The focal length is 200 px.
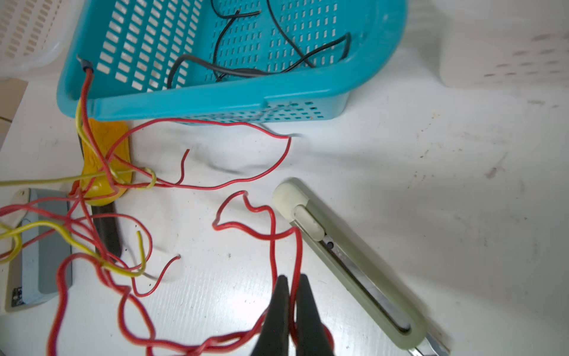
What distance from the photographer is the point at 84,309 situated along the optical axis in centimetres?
25.2

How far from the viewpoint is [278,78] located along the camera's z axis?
0.097m

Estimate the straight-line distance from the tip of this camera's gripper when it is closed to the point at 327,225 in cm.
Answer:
7.9

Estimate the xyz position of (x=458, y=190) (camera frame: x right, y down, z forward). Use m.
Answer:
(0.126, 0.013, 0.151)

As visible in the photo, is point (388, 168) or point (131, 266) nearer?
point (388, 168)

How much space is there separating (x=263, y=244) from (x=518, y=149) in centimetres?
21.4

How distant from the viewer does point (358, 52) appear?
3.37 inches

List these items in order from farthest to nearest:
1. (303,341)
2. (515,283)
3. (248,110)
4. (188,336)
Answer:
(188,336), (515,283), (248,110), (303,341)

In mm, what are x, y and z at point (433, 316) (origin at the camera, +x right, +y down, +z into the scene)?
(101, 96, 142)

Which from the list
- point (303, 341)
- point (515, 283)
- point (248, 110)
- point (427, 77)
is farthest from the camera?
point (427, 77)

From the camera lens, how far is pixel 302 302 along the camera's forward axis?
0.072m

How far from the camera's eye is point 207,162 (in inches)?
9.18

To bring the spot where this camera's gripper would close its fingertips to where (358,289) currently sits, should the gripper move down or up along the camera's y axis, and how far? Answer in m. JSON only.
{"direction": "down", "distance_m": 0.032}

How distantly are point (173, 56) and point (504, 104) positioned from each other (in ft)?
1.076

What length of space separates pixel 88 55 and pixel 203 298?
9.30 inches

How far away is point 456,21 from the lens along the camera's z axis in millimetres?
80

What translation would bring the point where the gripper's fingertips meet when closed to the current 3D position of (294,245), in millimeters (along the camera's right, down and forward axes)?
(3, 12, 88)

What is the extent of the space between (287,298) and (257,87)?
0.089 meters

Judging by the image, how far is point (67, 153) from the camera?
1.096 ft

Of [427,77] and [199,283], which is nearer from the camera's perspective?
[427,77]

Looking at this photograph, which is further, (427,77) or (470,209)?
(427,77)

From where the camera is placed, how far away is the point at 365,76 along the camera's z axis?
3.28 inches

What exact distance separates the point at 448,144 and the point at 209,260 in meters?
0.241

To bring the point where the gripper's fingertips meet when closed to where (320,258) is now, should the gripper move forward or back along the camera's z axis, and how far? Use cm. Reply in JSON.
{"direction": "forward", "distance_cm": 7.0}

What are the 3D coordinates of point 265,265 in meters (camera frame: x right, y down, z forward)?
(-0.024, 0.082, 0.188)

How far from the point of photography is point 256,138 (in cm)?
21.8

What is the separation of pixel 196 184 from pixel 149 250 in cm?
9.2
